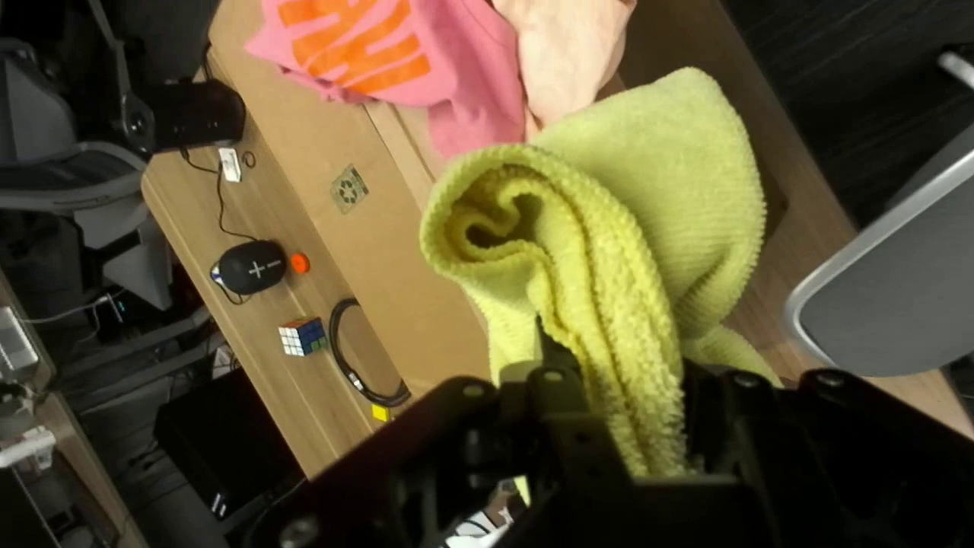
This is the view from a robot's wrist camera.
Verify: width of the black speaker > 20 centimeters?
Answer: Nope.
